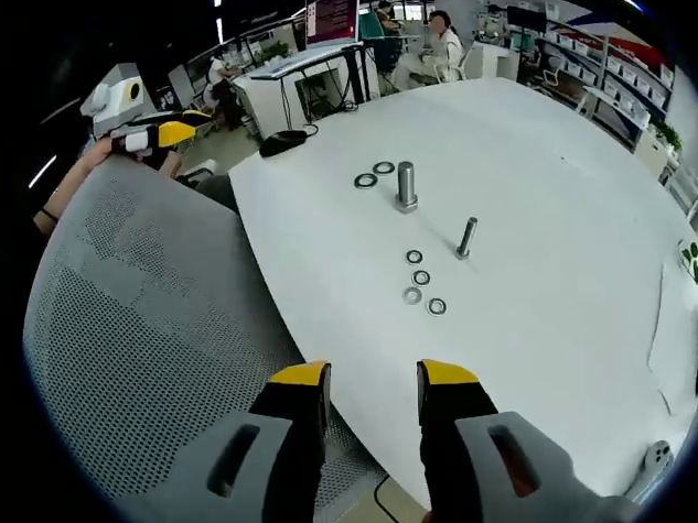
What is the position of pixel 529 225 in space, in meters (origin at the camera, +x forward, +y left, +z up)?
(0.236, -0.236, 0.048)

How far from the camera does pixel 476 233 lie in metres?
0.246

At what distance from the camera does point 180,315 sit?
16.4cm

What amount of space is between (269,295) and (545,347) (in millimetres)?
331

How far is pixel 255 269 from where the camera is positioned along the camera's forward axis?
31.7cm

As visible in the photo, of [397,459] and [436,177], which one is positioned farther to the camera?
[436,177]

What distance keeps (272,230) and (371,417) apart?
26.2 centimetres

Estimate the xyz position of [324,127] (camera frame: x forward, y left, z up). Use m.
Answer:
(0.473, 0.060, 0.310)

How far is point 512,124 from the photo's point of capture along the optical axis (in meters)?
0.384

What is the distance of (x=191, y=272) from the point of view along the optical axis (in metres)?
0.213

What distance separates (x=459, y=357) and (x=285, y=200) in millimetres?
314

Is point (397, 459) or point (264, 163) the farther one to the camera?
point (264, 163)

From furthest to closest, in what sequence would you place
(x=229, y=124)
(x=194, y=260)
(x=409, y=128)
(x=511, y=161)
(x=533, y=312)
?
(x=229, y=124)
(x=409, y=128)
(x=511, y=161)
(x=194, y=260)
(x=533, y=312)

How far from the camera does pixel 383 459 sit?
0.143 meters

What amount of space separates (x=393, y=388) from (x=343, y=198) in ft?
0.811

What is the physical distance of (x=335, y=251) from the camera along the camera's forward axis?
271 millimetres

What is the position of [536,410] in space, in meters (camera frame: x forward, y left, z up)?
(0.128, -0.171, -0.140)

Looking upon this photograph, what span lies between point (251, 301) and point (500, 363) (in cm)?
27.7

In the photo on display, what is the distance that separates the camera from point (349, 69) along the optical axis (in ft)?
1.944

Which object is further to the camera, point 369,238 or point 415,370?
point 369,238

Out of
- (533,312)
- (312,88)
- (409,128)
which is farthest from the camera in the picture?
(312,88)

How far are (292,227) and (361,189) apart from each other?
110 millimetres

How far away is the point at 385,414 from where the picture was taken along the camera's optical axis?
16.7 cm
